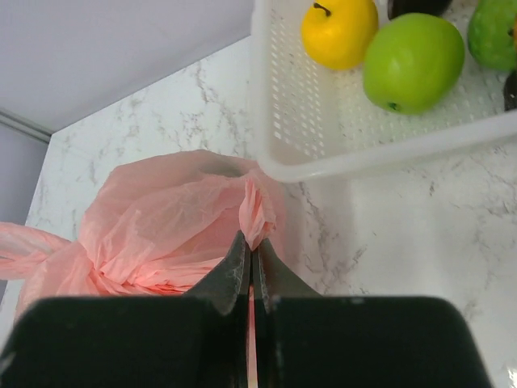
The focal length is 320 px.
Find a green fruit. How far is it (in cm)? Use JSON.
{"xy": [415, 54], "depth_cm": 24.3}
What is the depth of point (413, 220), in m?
0.280
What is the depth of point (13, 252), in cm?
25.2
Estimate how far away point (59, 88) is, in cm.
64.4
